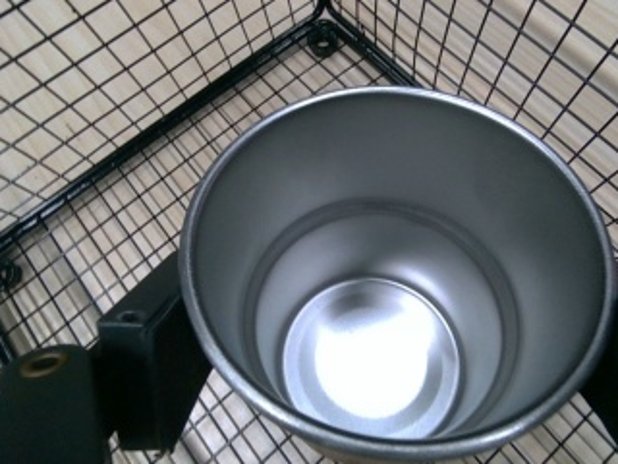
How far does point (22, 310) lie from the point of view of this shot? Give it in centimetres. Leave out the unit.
18.5
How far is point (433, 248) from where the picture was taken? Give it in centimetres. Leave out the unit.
11.3
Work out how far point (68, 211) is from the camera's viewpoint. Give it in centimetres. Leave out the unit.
19.6
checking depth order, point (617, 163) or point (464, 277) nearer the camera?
point (464, 277)
